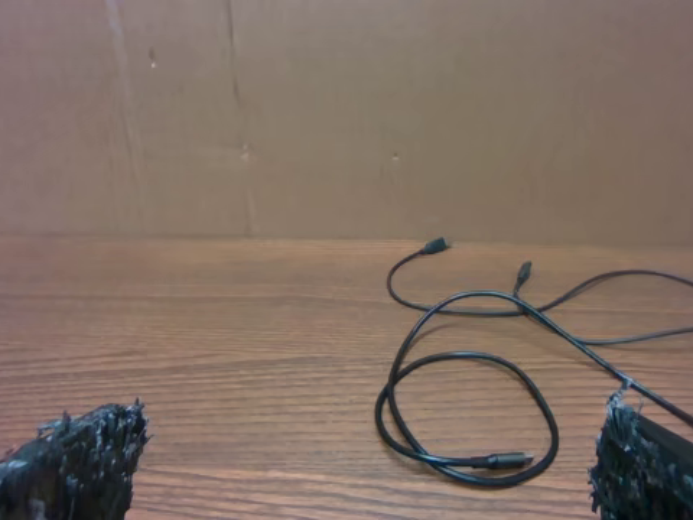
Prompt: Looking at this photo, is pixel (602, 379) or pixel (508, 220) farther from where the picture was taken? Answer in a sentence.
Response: Pixel (508, 220), it's more distant.

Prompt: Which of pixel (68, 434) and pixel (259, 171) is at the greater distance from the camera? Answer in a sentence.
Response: Pixel (259, 171) sits farther back.

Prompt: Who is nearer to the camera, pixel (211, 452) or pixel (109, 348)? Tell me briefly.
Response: Should be pixel (211, 452).

